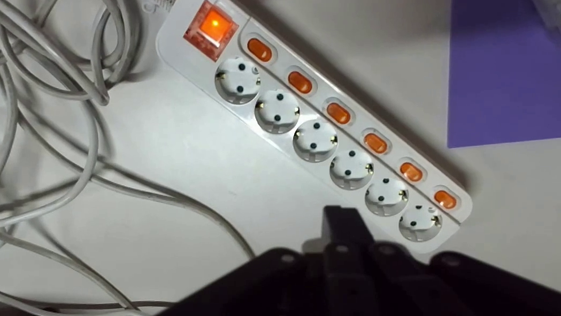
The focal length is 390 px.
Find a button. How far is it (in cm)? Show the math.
Pixel: (261, 51)
Endpoints: (248, 41), (270, 58)
Apparent size = √((270 - 248)² + (58 - 41)²) = 28 px
Real size ≈ 2.3 cm
Distance from the camera = focal length · real size / apparent size = 390 · 2.3 / 28 = 32.0 cm
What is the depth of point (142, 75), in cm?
37.7
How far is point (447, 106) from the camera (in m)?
0.358
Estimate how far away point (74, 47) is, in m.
0.373
